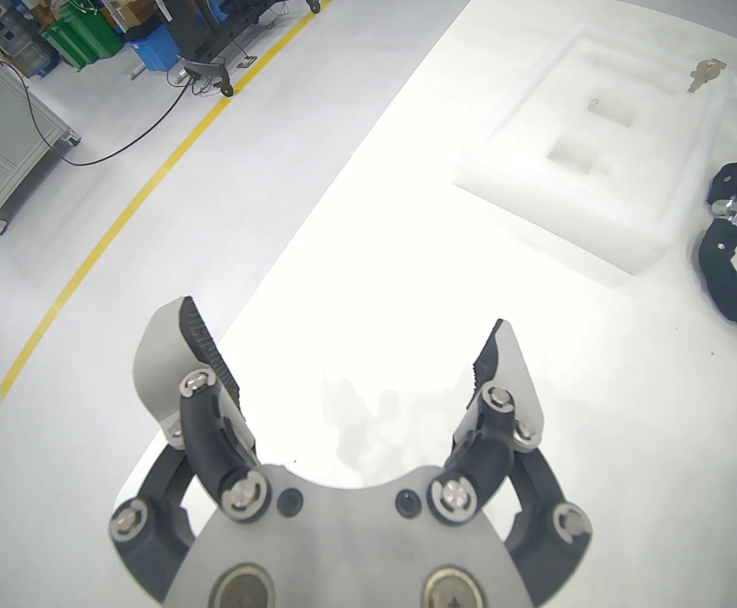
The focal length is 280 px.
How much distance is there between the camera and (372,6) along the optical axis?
1.691 m

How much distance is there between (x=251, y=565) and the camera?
0.159 feet

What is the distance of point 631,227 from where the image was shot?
21.6cm

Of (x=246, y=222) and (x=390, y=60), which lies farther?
(x=390, y=60)

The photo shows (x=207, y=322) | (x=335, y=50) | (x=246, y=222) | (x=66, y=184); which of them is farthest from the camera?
(x=66, y=184)

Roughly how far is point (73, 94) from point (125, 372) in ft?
10.605

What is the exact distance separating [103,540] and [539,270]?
150.8 centimetres

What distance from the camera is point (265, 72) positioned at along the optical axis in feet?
5.364

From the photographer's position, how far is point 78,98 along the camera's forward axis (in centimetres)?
227.3

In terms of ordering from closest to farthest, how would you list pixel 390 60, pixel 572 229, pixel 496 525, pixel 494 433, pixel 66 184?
1. pixel 494 433
2. pixel 496 525
3. pixel 572 229
4. pixel 390 60
5. pixel 66 184

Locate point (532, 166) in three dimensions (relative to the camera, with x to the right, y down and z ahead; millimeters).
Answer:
(173, -137, 255)

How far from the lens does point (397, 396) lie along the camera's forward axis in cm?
24.0

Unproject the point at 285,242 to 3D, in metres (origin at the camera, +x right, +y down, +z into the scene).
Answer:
(-0.270, -0.269, 1.117)

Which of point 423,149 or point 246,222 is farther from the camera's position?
point 246,222

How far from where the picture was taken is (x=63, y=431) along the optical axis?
1.059 m

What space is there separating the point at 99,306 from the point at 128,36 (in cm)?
225.1

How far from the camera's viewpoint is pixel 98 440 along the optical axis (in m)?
1.009

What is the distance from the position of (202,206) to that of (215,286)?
47.4 centimetres

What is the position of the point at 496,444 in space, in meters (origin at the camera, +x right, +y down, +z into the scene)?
(0.040, 0.037, 0.074)

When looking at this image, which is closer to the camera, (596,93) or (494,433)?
(494,433)

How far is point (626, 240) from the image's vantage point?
22.5cm

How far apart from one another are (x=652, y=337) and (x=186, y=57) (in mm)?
2408

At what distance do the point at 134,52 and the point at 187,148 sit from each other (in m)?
2.093
